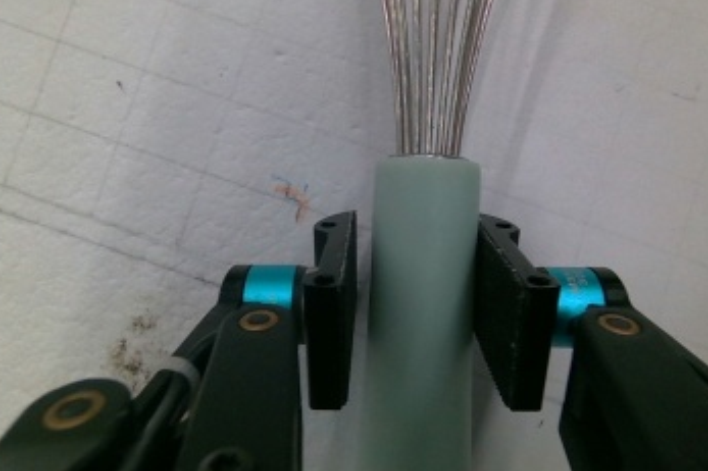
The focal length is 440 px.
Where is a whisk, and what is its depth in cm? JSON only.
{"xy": [415, 419], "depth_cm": 8.2}
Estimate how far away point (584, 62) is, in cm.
11.2
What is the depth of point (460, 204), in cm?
8.4
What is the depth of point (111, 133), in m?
0.112
